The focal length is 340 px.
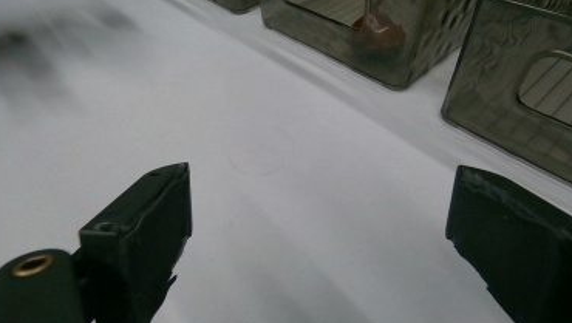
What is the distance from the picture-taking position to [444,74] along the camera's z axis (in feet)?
0.775

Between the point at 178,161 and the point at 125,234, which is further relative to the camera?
the point at 178,161

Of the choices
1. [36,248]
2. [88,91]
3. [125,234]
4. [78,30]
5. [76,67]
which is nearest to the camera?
[125,234]

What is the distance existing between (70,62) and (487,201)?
326mm

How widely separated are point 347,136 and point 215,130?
0.083 metres

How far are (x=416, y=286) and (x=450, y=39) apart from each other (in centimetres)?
17.5

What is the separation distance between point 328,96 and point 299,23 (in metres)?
0.073

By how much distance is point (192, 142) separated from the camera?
211mm

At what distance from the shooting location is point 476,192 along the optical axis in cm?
8.3

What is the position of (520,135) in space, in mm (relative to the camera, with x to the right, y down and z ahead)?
(125, -14, 177)

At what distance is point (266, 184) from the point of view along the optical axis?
0.186 m

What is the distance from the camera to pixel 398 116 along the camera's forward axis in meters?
0.213

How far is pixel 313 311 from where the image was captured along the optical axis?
14.2 cm

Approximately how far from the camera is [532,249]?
0.222ft

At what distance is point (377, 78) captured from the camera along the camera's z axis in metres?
0.232

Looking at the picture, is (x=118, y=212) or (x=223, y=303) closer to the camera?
(x=118, y=212)

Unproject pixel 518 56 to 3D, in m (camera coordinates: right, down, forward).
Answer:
(0.109, -0.049, 0.155)

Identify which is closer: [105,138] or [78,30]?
[105,138]

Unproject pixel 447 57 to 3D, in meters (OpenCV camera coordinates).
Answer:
(0.120, -0.077, 0.248)

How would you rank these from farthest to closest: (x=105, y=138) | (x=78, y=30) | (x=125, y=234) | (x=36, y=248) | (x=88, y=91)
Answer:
(x=78, y=30), (x=88, y=91), (x=105, y=138), (x=36, y=248), (x=125, y=234)

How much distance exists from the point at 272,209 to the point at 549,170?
0.147 m

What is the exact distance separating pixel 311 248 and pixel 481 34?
133 mm

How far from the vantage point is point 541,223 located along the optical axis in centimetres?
6.6
